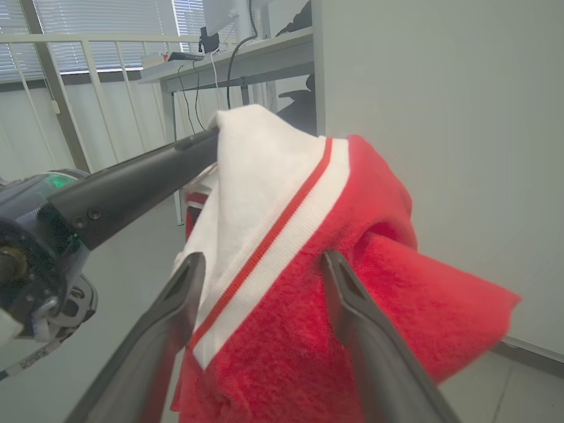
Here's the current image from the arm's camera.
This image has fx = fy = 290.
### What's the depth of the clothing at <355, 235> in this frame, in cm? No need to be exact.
11 centimetres

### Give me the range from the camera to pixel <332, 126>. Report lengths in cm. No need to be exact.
77 centimetres

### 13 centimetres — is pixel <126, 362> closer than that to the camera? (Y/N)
Y

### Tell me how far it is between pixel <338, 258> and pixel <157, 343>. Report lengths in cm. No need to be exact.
6 centimetres

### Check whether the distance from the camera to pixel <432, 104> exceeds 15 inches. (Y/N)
Y

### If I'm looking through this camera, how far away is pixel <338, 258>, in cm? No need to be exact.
10 centimetres

